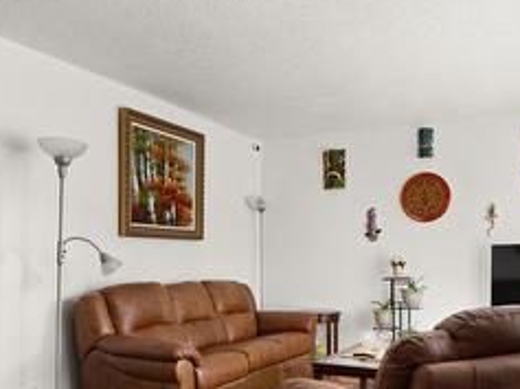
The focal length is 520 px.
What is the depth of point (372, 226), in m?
5.36
